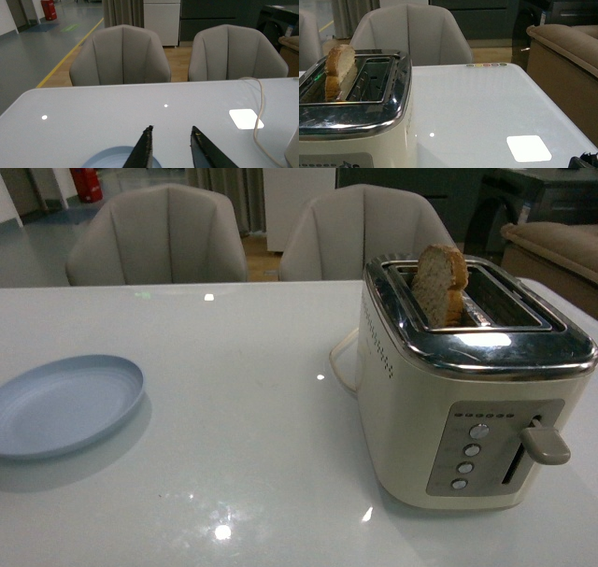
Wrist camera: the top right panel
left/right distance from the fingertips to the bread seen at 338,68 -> Left 4.7 inches
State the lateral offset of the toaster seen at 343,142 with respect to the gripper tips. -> Left 3.5 inches
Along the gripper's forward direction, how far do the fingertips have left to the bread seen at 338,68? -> 9.1 inches
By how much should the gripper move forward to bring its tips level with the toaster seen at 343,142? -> 4.9 inches
